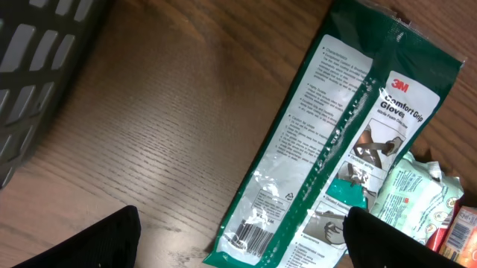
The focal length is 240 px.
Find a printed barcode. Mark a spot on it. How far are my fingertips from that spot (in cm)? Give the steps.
Where the fingertips would meet: pixel (238, 220), depth ≈ 9.5 cm
Printed barcode: pixel (252, 238), depth ≈ 25.1 cm
Ahead = object depth - fingertip depth = 25.1 - 9.5 = 15.6 cm
Right of the fingertips ≈ 1.3 cm
Down from the fingertips ≈ 7.5 cm
Distance = √(ahead² + right² + down²) = √(15.6² + 1.3² + 7.5²) = 17.4 cm
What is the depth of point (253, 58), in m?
0.224
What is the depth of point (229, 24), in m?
0.215
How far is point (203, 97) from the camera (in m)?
0.227
